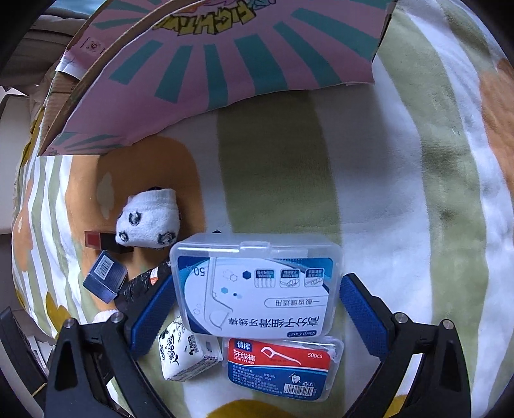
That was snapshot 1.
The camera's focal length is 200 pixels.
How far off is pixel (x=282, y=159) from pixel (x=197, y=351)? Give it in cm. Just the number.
14.5

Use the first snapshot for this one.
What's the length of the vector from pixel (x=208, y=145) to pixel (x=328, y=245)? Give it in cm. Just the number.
11.5

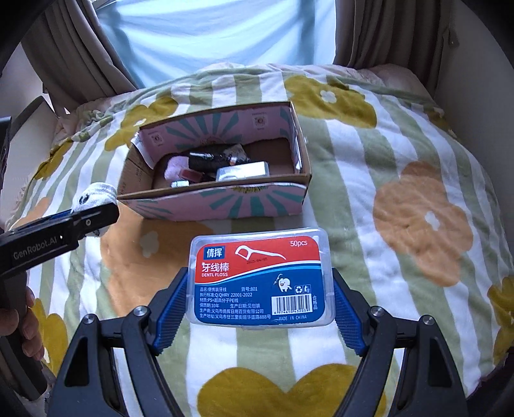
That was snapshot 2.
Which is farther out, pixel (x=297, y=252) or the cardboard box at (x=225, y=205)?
cardboard box at (x=225, y=205)

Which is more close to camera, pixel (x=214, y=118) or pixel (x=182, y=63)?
pixel (x=214, y=118)

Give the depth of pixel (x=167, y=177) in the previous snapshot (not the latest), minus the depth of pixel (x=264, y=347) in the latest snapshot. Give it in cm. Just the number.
-7.4

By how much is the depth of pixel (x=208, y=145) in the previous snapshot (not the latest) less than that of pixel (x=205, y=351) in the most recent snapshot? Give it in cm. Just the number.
8.3

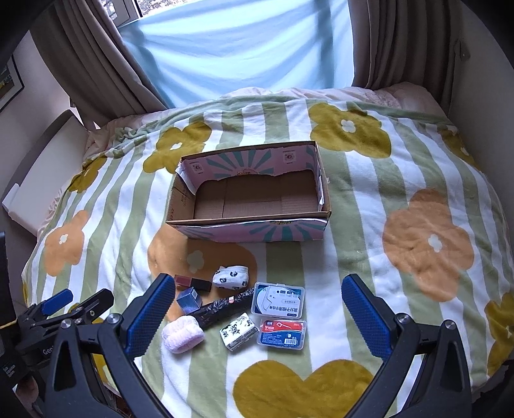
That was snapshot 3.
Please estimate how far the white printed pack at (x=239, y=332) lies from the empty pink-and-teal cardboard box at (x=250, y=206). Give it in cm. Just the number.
25.6

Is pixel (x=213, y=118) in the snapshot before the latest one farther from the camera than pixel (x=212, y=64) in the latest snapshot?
No.

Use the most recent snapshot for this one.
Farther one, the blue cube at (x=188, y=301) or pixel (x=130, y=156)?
pixel (x=130, y=156)

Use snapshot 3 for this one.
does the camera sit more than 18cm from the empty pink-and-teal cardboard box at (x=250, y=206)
Yes.

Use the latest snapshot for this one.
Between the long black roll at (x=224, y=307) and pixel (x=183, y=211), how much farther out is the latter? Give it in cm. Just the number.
7.0

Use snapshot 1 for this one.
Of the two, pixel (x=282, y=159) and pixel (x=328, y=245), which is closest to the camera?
pixel (x=328, y=245)

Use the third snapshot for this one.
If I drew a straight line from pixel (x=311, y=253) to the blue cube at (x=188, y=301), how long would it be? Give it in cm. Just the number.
25.9

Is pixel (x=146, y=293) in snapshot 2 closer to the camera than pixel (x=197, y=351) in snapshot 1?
No.

